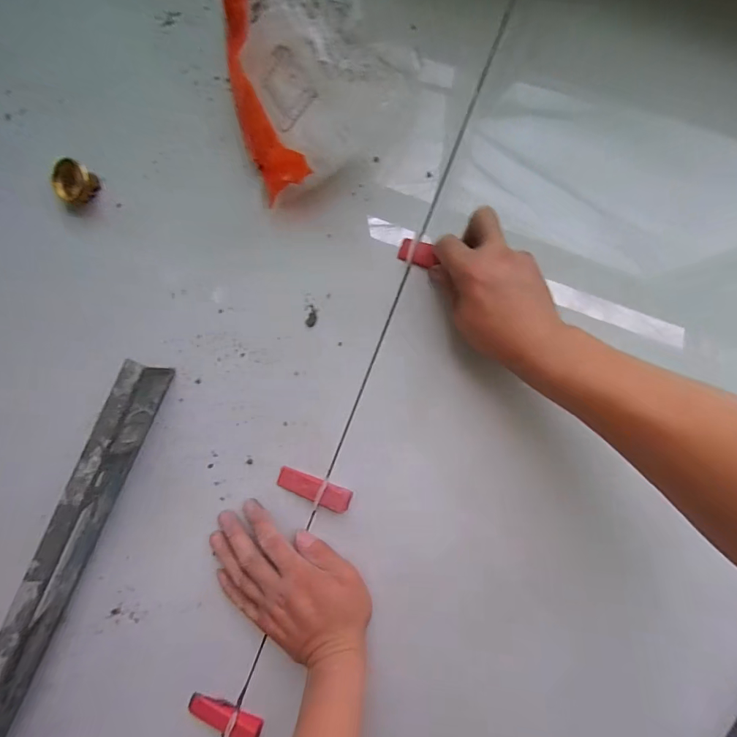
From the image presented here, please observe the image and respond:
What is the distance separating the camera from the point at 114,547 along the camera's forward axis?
42.9cm

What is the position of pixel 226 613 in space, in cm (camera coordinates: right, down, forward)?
(-15.4, 26.5, 44.7)

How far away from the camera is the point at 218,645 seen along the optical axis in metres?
0.441

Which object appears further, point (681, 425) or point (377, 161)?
point (377, 161)

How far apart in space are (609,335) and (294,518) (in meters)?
1.246

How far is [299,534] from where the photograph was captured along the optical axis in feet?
1.305

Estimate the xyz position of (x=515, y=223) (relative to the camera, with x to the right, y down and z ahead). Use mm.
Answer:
(464, -457, 1301)

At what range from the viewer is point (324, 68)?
299 mm

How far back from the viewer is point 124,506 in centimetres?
43.0

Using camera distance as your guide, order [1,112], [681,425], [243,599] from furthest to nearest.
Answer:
[1,112] > [243,599] > [681,425]

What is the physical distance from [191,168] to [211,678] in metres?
0.528

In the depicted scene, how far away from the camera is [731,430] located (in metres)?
0.226

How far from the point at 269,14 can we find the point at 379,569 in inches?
18.72

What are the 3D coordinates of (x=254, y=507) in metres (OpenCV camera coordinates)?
(-0.113, 0.137, 0.407)

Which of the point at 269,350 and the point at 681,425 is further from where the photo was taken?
the point at 269,350

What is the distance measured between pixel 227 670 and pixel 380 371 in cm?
35.7

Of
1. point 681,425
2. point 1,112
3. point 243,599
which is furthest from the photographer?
point 1,112

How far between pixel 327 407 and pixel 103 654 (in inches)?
13.85

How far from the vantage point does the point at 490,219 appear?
33.7cm

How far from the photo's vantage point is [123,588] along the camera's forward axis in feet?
1.418

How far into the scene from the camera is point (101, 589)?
0.426m

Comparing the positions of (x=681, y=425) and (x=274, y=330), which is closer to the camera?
(x=681, y=425)

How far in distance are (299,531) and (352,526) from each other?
2.03 inches
